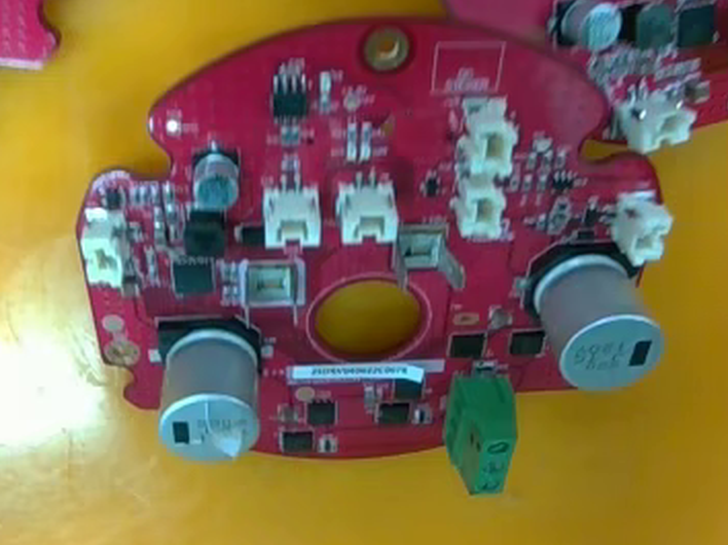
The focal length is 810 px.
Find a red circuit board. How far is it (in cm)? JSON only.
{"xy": [330, 120], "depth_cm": 11.7}
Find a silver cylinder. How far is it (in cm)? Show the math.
Pixel: (593, 319)
Edges: (566, 261), (628, 384)
Size in pixels = √((628 − 566)² + (384 − 261)²) = 138 px
Real size ≈ 2.1 cm
Distance from the camera = focal length × real size / size in pixels = 810 × 2.1 / 138 = 12.3 cm
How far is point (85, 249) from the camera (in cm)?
12.6
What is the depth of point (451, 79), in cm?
11.4
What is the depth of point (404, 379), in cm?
14.8
